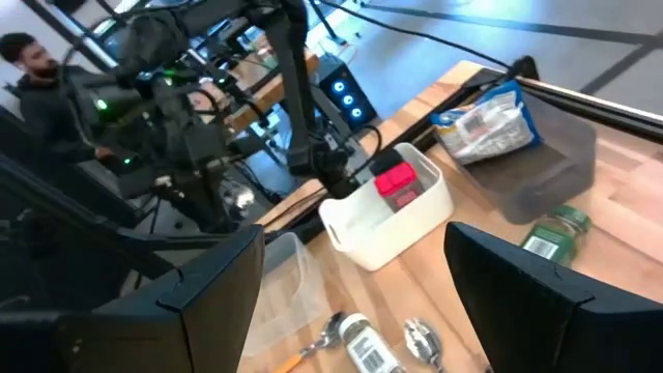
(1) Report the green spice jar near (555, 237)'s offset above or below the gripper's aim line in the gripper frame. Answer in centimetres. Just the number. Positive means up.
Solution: -13.3
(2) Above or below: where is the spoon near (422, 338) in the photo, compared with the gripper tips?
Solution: below
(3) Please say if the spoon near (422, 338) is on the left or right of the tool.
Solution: right
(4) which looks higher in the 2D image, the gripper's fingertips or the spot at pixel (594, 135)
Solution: the spot at pixel (594, 135)
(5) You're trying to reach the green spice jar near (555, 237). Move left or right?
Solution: right
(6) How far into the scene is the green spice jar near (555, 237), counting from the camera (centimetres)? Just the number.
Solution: 37.5
